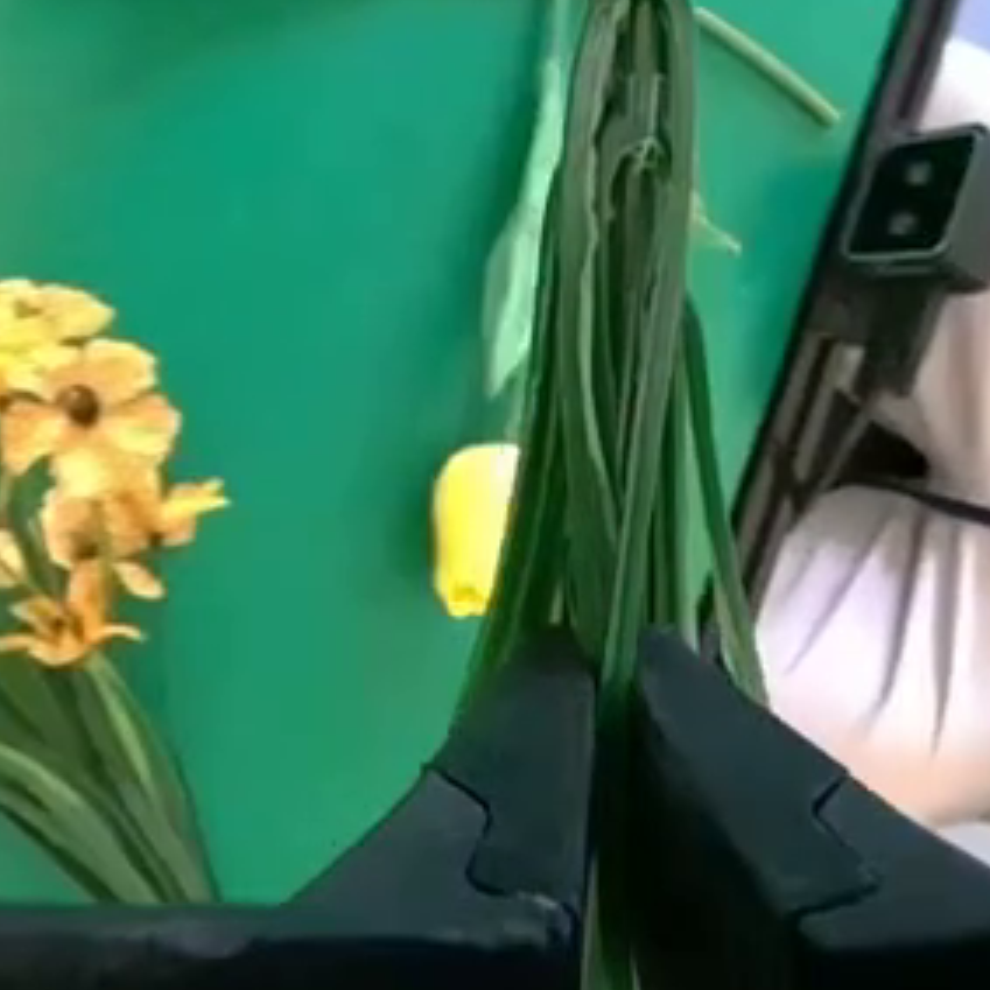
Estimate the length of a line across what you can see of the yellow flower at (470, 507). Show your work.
Physical size ~ 4.9 cm
Edges: (451, 612), (481, 447)
Size in the image = sqrt((481 - 451)**2 + (612 - 447)**2) = 168 px
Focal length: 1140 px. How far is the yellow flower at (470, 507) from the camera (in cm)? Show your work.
Depth = focal length * physical size / size in the image = 1140 * 4.9 / 168 = 33.2 cm
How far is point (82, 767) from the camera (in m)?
0.29
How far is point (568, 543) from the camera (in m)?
0.10
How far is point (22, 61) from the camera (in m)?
0.28
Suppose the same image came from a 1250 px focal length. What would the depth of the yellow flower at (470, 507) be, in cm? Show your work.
Depth = focal length * physical size / size in the image = 1250 * 4.9 / 168 = 36.5 cm
